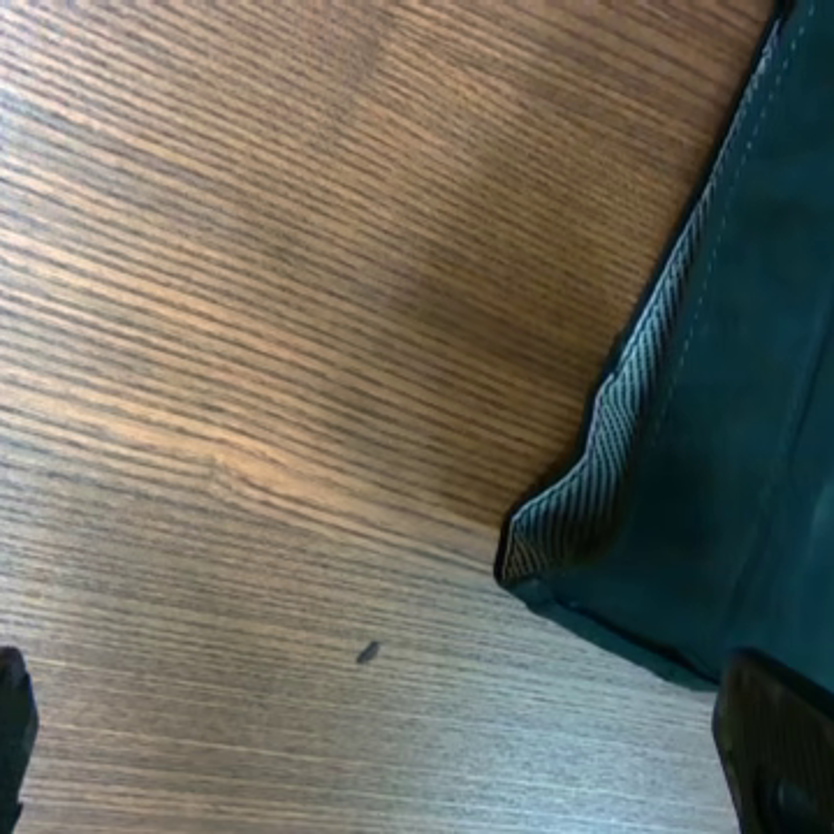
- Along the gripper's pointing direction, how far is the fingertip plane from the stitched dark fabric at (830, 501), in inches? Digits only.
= 3.7
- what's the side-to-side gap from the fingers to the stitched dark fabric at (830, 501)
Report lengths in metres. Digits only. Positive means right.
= +0.117
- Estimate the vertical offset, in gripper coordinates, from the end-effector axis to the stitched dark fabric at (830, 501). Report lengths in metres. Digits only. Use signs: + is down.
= +0.032
